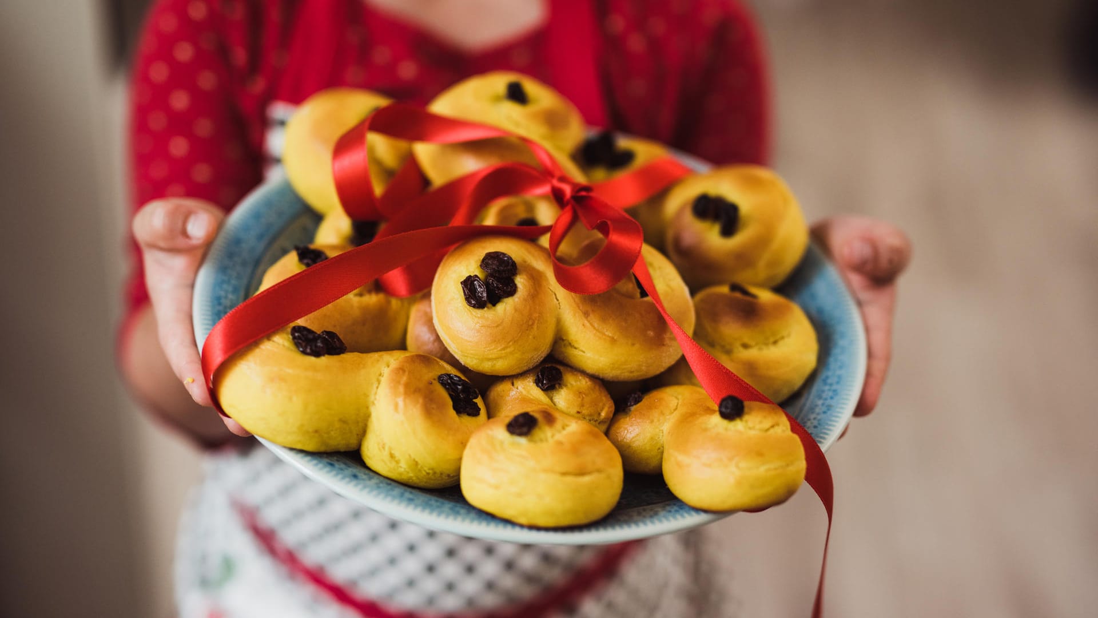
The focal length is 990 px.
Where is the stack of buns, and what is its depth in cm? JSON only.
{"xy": [535, 337], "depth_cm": 44.1}
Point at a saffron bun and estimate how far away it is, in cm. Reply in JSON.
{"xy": [353, 406], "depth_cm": 43.2}
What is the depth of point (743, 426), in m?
0.426
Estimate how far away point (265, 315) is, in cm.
43.0
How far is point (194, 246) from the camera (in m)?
0.522
